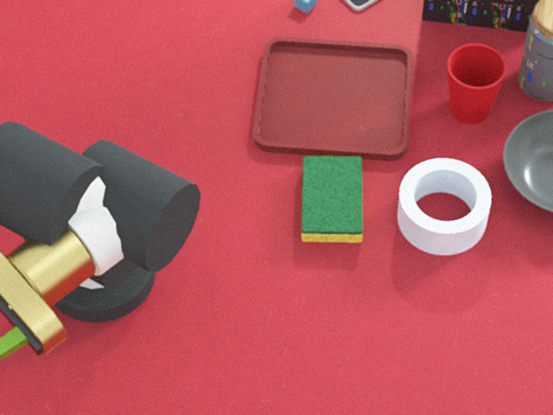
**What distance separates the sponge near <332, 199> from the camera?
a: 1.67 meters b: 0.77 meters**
a

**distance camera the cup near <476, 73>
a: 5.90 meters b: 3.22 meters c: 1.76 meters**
c

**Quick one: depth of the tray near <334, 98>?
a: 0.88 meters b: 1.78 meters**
b

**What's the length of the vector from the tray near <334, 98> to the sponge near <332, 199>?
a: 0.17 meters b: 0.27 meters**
a

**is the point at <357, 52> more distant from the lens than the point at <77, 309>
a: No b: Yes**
b

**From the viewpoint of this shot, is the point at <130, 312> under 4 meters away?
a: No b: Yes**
b

